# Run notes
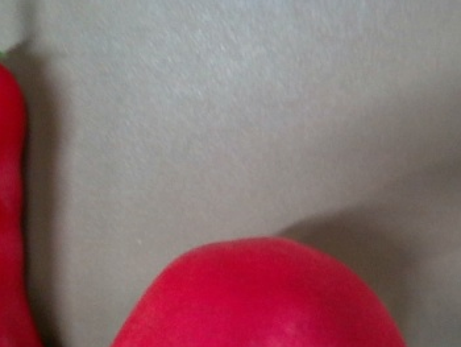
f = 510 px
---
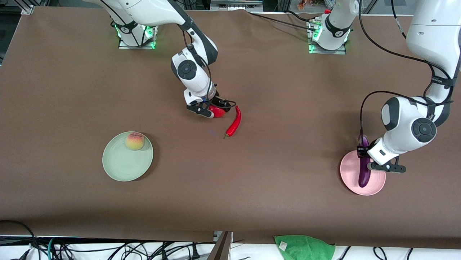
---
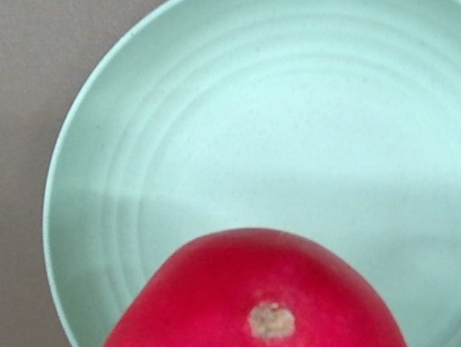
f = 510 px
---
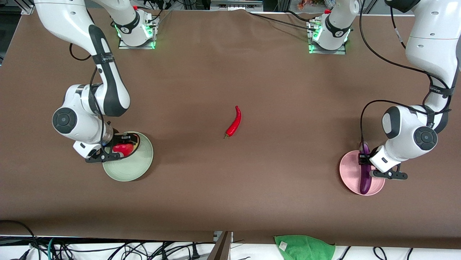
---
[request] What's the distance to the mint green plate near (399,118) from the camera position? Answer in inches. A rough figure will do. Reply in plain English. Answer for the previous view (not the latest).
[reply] Its depth is about 8 inches.
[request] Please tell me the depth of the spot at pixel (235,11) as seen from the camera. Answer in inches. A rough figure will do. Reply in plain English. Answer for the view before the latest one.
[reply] Its depth is about 8 inches.
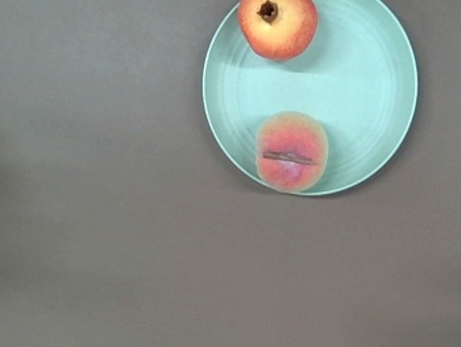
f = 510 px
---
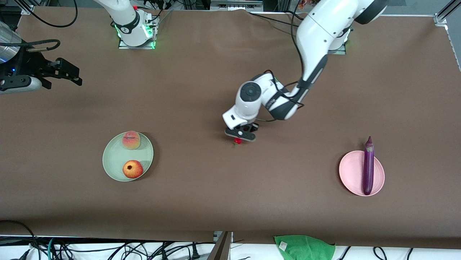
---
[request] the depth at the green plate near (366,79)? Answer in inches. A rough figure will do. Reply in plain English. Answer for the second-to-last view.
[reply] Somewhere near 21 inches.
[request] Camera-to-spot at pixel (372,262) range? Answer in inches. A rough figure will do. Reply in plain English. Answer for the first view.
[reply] The camera is 6 inches from the spot at pixel (372,262).
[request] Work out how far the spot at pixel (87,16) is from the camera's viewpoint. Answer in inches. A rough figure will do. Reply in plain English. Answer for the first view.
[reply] It's 6 inches away.
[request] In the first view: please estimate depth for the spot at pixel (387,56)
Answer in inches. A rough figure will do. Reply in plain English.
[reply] Around 5 inches.
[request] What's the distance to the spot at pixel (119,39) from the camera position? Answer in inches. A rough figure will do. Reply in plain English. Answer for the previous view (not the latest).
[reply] About 24 inches.
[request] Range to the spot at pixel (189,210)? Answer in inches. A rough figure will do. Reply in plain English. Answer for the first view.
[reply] It's roughly 6 inches from the lens.
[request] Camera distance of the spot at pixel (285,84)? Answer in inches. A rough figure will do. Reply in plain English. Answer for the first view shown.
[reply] 6 inches.
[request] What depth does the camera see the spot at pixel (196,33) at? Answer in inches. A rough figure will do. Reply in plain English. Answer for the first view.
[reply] 6 inches.
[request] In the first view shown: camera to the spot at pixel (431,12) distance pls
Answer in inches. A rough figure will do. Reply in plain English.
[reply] Roughly 5 inches from the viewpoint.
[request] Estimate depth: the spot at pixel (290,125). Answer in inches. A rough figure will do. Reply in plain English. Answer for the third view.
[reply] 9 inches, roughly.
